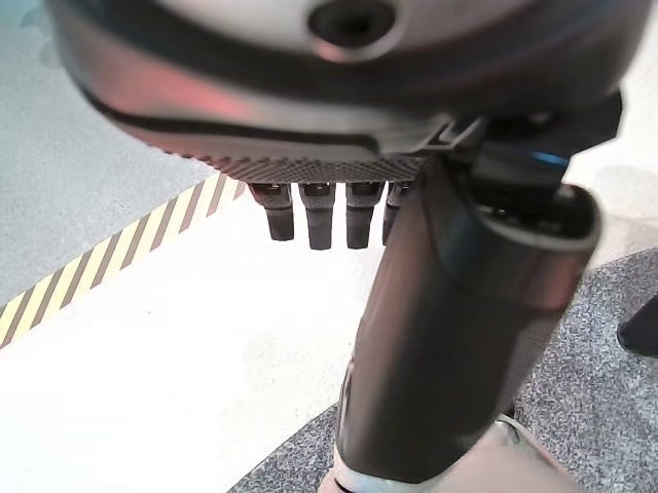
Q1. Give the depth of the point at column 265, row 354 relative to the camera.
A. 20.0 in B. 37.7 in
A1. A

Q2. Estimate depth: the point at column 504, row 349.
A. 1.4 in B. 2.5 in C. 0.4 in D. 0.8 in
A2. B

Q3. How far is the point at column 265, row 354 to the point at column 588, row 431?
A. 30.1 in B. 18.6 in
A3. B

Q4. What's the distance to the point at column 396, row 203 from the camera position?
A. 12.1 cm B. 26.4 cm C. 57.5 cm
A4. A

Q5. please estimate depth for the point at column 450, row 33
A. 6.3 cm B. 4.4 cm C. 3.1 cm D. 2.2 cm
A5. B

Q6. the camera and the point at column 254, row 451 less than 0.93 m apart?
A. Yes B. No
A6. A

